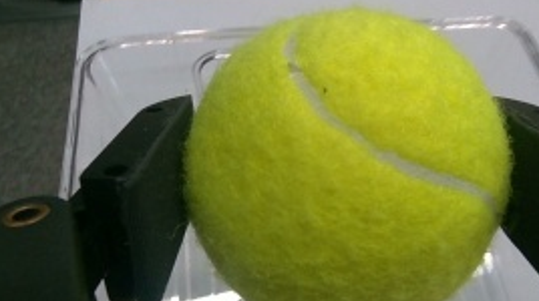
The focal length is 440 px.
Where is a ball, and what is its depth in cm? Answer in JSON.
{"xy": [348, 169], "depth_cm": 7.4}
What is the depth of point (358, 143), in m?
0.074
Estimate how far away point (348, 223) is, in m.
0.075
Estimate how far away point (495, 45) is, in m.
0.165
